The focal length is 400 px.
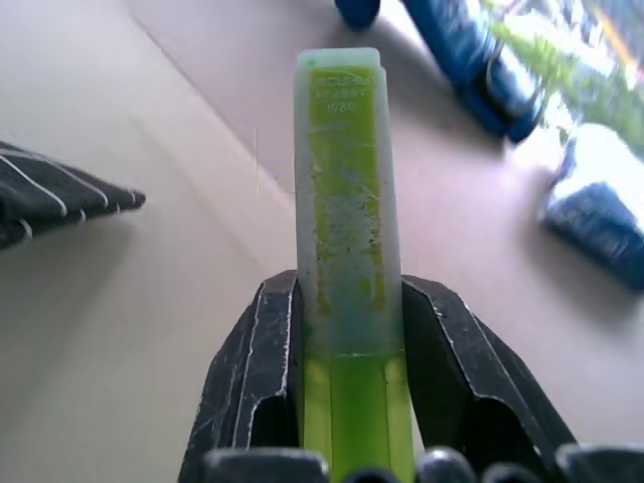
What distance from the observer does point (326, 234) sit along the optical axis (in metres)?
0.089

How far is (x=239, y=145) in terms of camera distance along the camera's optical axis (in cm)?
29.4

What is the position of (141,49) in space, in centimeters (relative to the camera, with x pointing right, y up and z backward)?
(-13.6, 14.9, -30.2)

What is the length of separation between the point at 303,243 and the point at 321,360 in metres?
0.026

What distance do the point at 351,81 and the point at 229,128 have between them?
21.7cm

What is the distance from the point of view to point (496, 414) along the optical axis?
5.9 cm

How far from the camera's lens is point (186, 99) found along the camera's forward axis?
297 mm

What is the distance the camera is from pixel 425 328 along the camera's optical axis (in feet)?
0.248

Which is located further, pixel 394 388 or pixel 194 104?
pixel 194 104

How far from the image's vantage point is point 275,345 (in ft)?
0.212

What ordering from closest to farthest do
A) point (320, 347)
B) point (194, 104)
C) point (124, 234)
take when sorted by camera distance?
point (320, 347) < point (124, 234) < point (194, 104)

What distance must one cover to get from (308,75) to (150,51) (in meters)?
0.264

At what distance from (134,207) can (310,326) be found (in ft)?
0.549

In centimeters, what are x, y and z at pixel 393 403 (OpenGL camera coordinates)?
(1.6, -3.4, -8.2)

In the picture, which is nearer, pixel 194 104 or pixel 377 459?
pixel 377 459

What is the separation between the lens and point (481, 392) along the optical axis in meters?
0.058

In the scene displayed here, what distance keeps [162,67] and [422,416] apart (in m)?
0.315

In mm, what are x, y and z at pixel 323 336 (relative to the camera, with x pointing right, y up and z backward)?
(1, -20, -85)

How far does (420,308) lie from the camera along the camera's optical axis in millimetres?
80

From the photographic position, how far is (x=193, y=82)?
30.8 centimetres

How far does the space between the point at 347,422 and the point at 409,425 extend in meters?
0.013

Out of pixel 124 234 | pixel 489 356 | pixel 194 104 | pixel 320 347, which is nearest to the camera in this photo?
pixel 489 356

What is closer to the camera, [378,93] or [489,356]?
[489,356]
